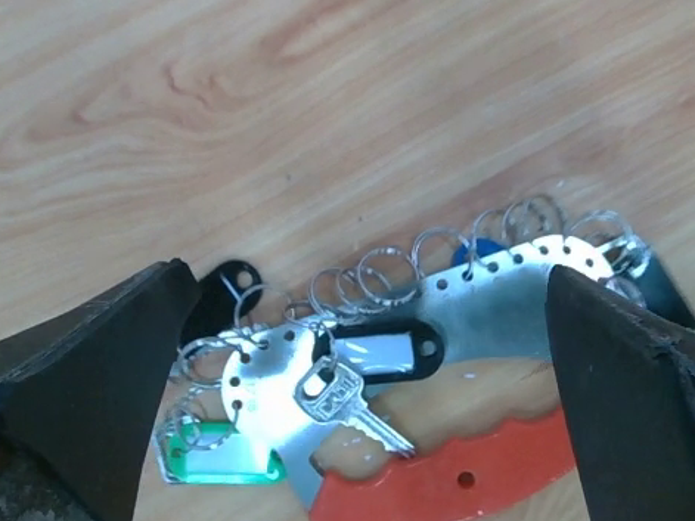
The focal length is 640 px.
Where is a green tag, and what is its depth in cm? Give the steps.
Pixel: (239, 464)
Edge pixels: (160, 453), (275, 453)
Apparent span = 275 − 160 = 115 px
Actual span ≈ 4.3 cm
Depth = focal length × actual span ÷ apparent span = 640 × 4.3 ÷ 115 = 23.9 cm
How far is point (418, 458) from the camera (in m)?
0.237
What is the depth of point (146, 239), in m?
0.250
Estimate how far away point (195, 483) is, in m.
0.238
